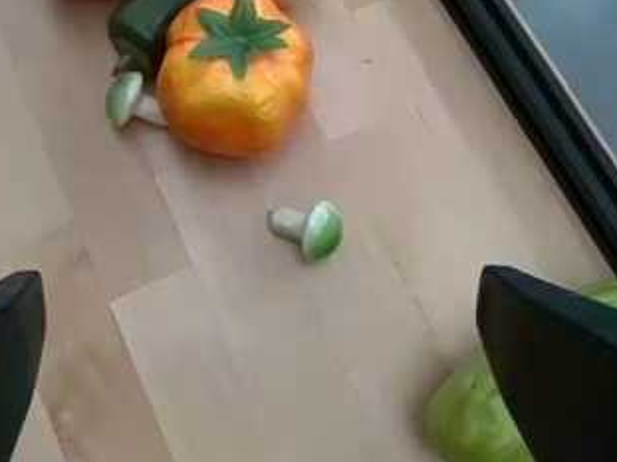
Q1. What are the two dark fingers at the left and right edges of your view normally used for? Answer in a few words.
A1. gripping and holding objects

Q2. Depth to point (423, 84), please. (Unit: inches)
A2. 14.8 inches

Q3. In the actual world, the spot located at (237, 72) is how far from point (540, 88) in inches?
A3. 6.9 inches

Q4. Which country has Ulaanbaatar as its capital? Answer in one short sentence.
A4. Ulaanbaatar is the capital of Mongolia.

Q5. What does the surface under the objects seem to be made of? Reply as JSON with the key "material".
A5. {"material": "wood"}

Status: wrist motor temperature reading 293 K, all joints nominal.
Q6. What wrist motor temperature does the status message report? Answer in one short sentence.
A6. The reported wrist motor temperature is 293 K.

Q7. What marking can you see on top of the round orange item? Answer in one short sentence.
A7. It has a green, star-shaped leafy top.

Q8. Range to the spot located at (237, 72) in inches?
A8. 11.5 inches

